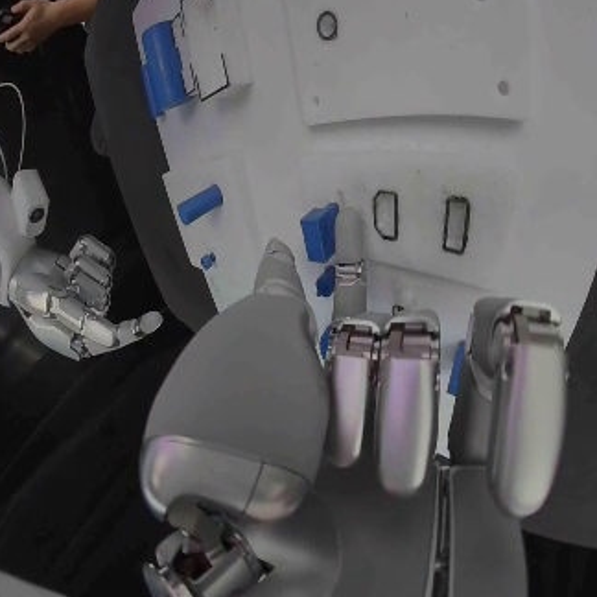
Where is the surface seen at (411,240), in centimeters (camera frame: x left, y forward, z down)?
(-6.2, 12.6, -2.5)

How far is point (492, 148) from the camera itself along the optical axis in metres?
0.084

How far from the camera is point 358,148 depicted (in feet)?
0.422

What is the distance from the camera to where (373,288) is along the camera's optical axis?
0.551ft

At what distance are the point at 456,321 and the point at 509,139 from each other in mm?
90

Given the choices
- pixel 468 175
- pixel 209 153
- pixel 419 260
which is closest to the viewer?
pixel 468 175

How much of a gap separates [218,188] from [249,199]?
0.030 metres

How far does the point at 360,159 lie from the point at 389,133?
1.9 cm

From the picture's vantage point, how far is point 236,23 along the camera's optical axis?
0.126m

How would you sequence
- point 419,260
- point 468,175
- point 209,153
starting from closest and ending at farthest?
point 468,175
point 419,260
point 209,153

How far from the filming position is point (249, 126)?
0.555 feet

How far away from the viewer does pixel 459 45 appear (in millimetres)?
67

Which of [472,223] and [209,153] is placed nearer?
[472,223]

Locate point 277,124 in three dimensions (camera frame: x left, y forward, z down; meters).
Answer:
(0.015, 0.155, -0.095)

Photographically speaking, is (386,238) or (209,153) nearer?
(386,238)

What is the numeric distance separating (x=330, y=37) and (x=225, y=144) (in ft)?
0.409

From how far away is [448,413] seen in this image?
17.0 cm

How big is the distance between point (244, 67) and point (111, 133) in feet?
1.508

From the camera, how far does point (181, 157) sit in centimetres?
24.7

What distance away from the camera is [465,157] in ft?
0.298

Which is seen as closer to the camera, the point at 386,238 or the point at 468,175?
the point at 468,175

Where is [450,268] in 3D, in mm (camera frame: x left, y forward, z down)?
(-81, 118, -13)

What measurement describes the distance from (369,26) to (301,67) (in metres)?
0.044
